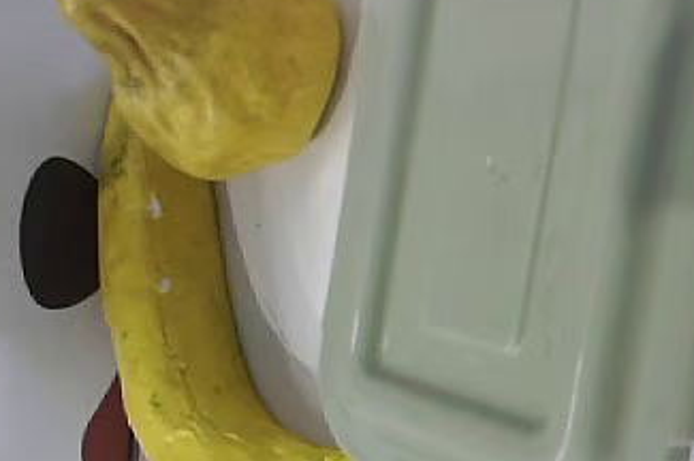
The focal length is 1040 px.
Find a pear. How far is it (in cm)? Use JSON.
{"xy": [218, 35], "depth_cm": 29.9}
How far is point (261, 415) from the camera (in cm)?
34.0
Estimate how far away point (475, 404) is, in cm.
20.5
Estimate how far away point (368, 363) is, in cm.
22.6
